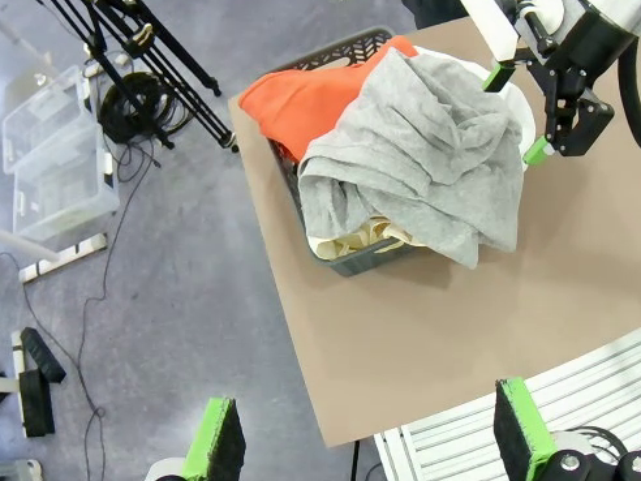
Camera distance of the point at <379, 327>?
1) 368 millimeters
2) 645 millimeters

2)

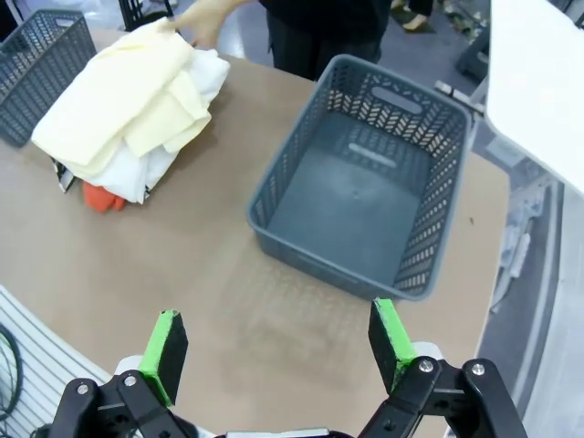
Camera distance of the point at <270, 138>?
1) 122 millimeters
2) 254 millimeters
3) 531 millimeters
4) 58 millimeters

3)

